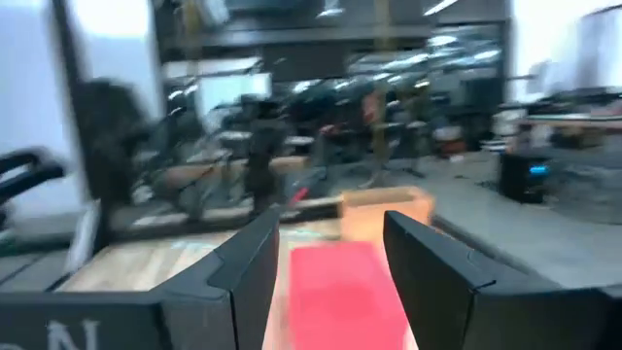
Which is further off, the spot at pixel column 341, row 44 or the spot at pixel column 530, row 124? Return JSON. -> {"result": "spot at pixel column 341, row 44"}
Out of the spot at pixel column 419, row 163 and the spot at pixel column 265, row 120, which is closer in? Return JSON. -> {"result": "spot at pixel column 265, row 120"}
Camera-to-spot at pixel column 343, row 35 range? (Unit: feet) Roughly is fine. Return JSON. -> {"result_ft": 13}
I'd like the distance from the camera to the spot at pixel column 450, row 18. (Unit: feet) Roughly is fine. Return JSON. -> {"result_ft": 14}
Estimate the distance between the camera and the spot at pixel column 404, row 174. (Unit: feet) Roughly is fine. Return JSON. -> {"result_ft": 14}
